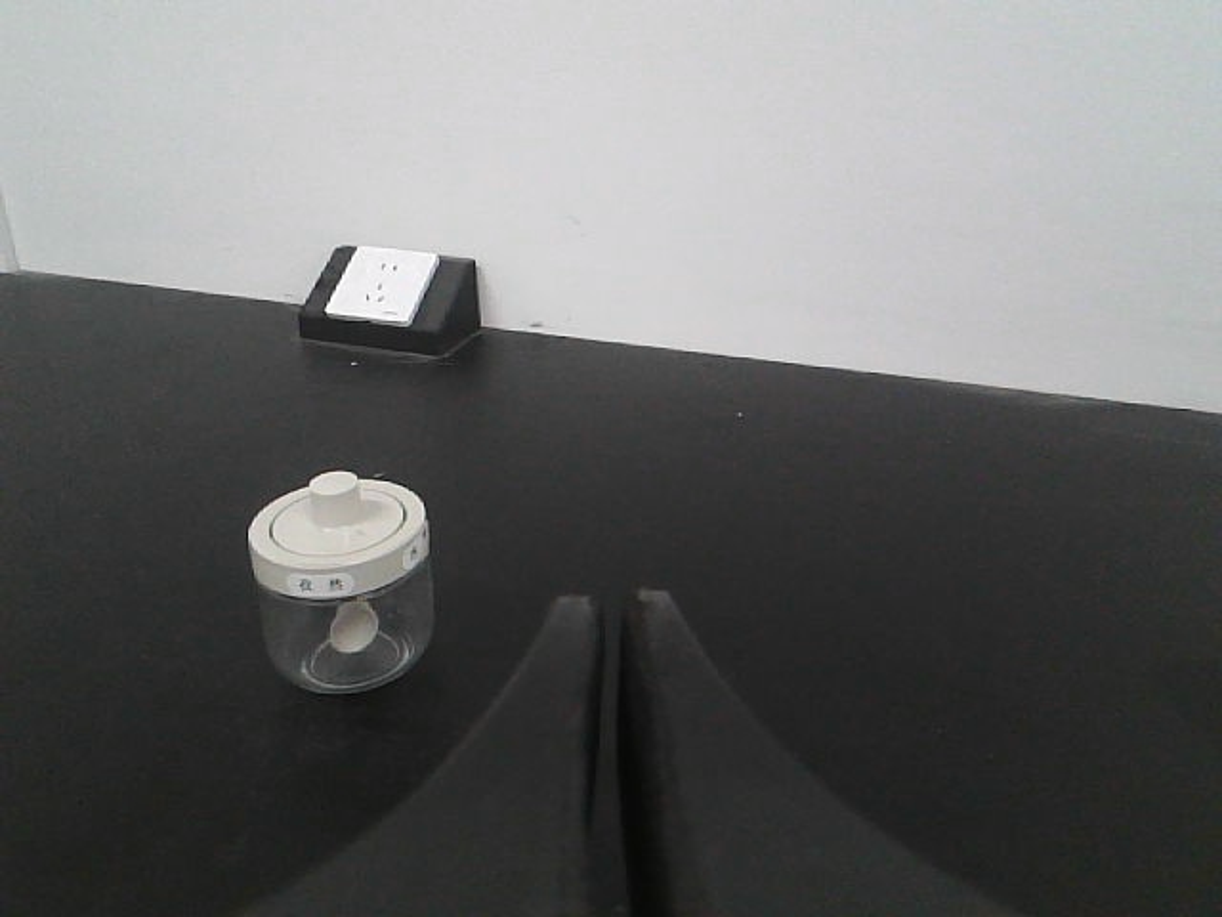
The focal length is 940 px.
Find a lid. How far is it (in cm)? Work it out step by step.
Position in the image: (340, 535)
Edge pixels: (251, 548), (424, 519)
Apparent size = √((424 - 251)² + (548 - 519)²) = 175 px
Real size ≈ 7.7 cm
Distance = focal length × real size / apparent size = 940 × 7.7 / 175 = 41.4 cm
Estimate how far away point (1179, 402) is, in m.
0.775
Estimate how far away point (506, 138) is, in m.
0.841
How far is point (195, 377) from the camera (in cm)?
80.3
